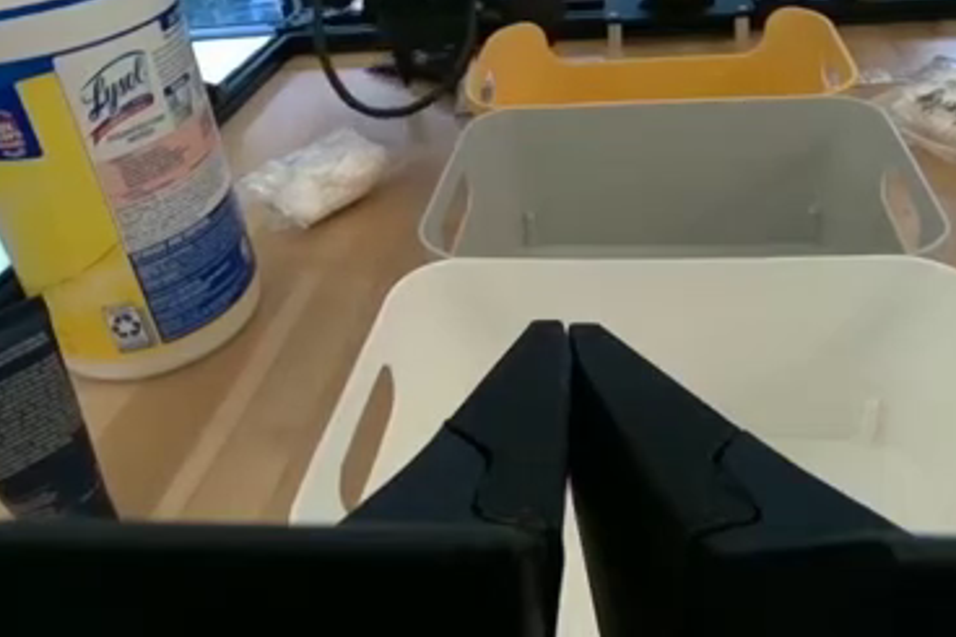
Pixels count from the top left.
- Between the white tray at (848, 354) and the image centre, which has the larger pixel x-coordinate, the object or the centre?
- The object.
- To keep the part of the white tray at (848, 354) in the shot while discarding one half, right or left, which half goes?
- Left.
